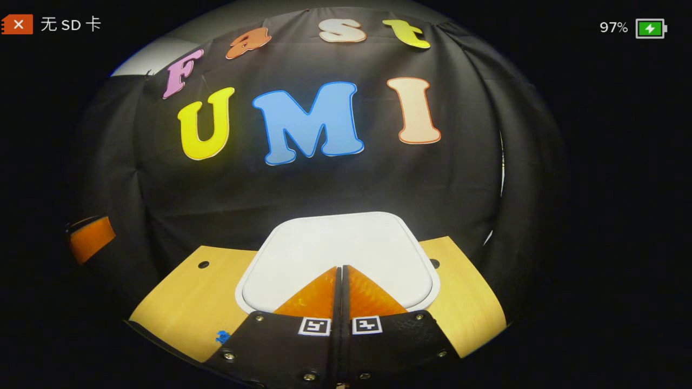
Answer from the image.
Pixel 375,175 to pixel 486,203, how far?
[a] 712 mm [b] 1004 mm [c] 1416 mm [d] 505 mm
d
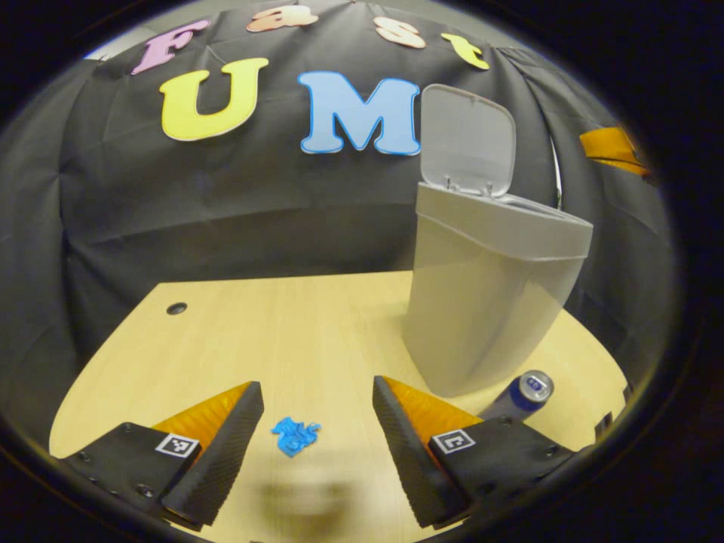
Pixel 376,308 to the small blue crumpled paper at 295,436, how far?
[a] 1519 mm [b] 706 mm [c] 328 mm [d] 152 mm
c
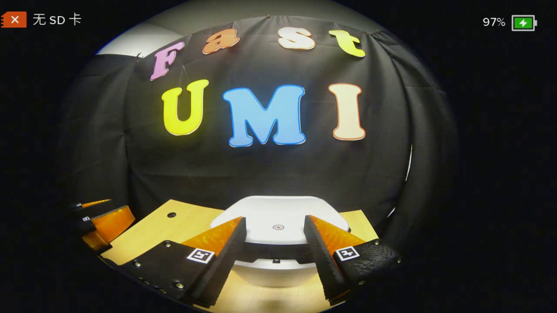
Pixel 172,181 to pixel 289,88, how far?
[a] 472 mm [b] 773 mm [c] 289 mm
b
